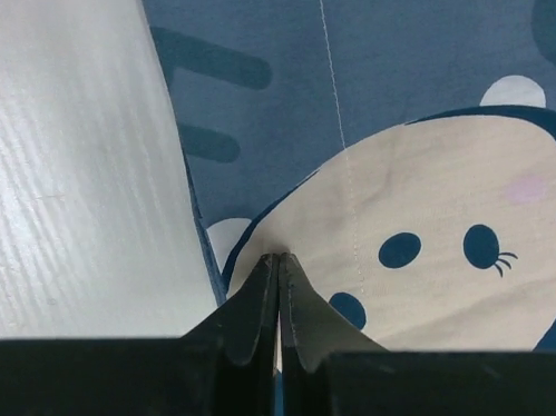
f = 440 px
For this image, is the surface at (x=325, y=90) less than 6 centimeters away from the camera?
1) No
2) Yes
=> 1
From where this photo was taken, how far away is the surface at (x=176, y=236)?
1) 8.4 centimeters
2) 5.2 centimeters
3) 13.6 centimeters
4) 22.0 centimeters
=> 3
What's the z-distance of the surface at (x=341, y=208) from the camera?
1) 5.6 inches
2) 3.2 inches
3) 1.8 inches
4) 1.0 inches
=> 1
